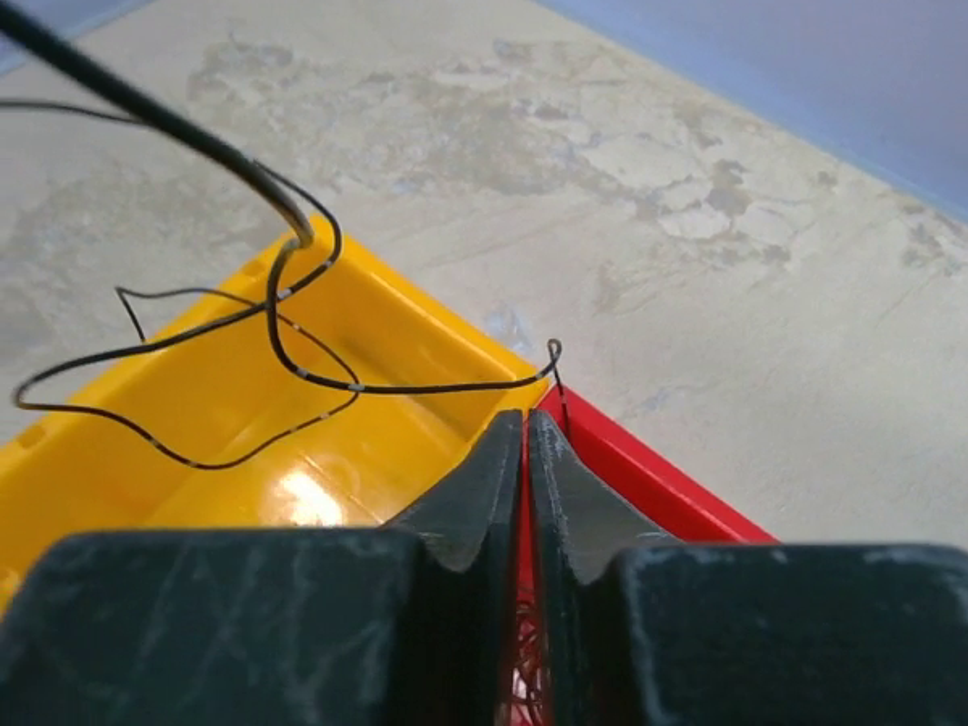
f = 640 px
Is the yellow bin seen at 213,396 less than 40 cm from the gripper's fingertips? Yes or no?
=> yes
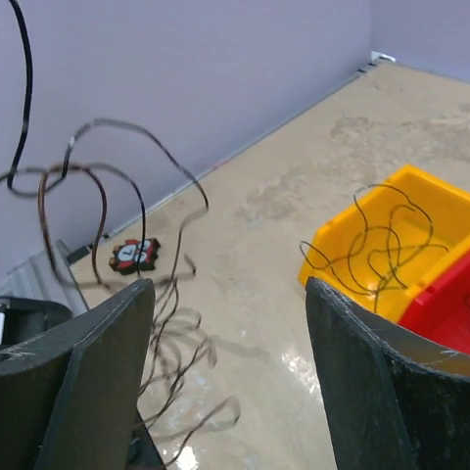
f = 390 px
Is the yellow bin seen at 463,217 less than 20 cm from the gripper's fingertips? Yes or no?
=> no
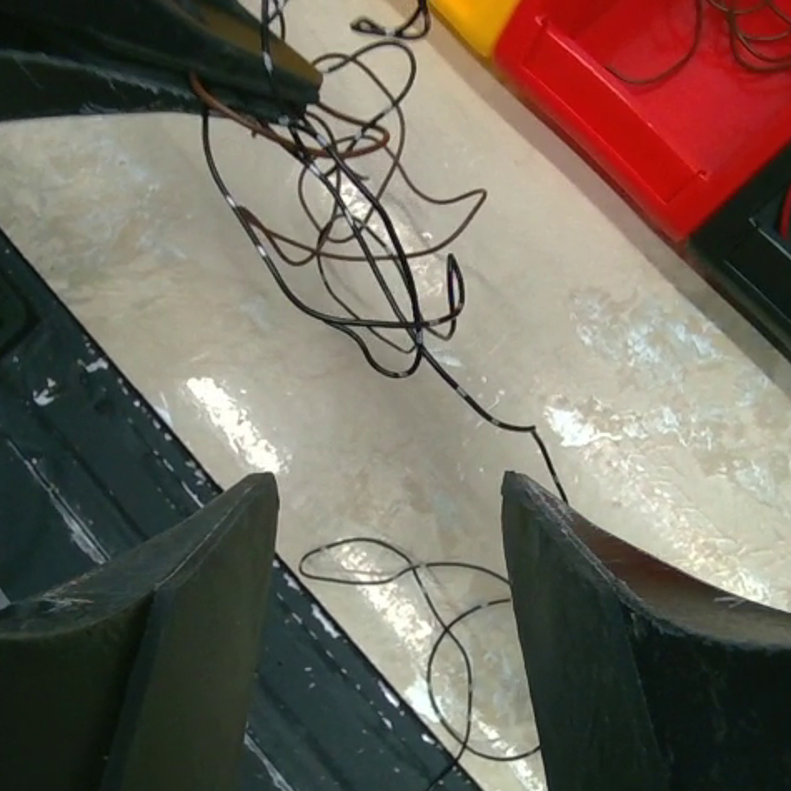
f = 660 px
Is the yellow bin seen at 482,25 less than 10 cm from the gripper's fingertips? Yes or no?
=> no
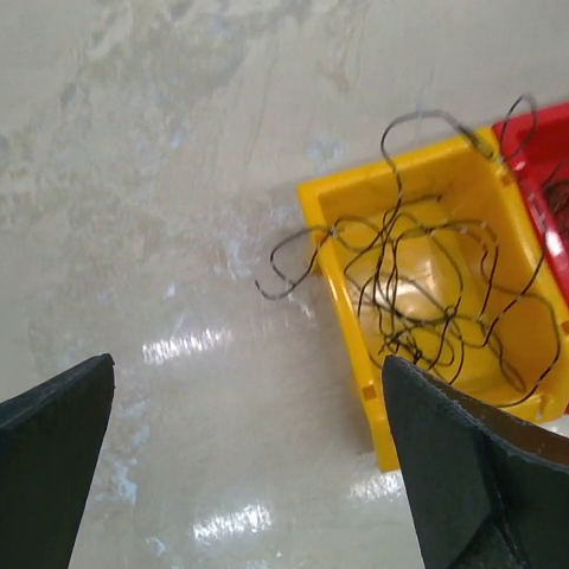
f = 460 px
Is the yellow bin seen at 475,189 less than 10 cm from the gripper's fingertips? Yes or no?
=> no
